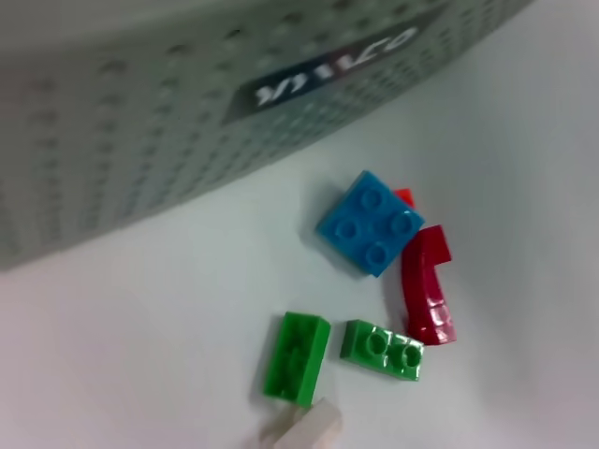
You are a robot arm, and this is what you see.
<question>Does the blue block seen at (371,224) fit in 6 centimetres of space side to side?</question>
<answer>Yes</answer>
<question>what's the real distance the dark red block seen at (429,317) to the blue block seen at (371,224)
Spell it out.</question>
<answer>Four centimetres</answer>
